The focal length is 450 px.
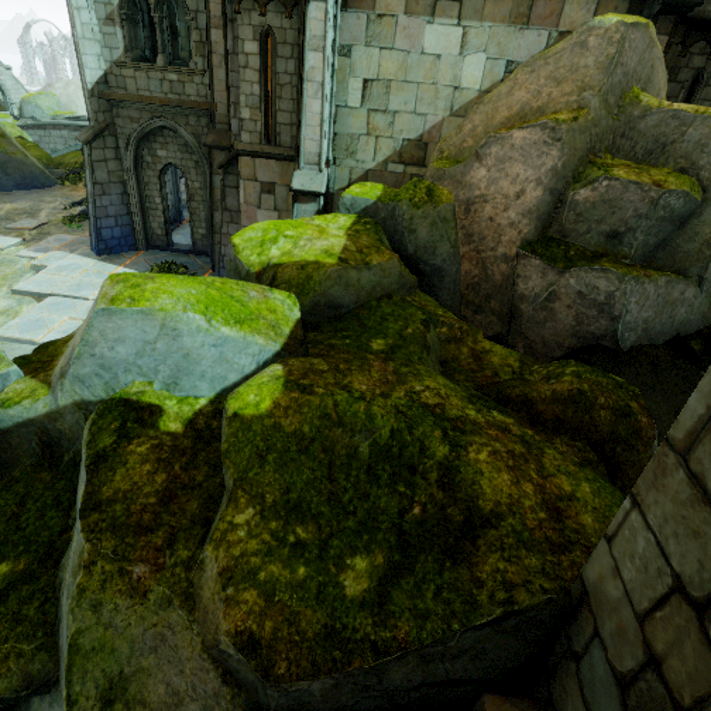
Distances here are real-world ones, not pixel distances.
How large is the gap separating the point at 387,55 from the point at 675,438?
34.8 feet

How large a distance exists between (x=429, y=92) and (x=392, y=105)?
0.88m

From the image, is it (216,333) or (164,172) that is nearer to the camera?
(216,333)

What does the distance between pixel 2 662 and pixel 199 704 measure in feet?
5.11

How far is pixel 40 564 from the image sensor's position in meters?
3.72

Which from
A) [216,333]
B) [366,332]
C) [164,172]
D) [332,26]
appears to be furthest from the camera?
[164,172]

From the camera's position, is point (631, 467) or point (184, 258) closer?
point (631, 467)

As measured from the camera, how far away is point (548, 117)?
7.80m

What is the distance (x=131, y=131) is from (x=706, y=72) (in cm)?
1491

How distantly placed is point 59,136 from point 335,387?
136 feet

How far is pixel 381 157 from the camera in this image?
11067 mm

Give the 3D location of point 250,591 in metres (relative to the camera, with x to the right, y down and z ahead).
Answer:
(-0.68, 1.51, 2.97)

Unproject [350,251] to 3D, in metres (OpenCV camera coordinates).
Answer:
(-0.07, -1.53, 6.53)

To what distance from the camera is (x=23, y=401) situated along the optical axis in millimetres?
4553

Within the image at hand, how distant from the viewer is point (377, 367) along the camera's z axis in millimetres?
4591

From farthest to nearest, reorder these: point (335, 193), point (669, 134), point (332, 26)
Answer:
point (335, 193) → point (332, 26) → point (669, 134)

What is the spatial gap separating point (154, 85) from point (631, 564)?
15.3 meters

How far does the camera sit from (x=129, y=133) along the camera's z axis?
13.3m

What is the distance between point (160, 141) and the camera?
13673 mm

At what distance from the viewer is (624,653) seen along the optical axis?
2242mm

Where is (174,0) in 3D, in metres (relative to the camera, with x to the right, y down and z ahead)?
(-6.56, -12.86, 15.56)

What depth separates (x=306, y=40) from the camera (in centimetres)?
919

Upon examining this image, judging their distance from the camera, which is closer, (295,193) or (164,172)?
(295,193)
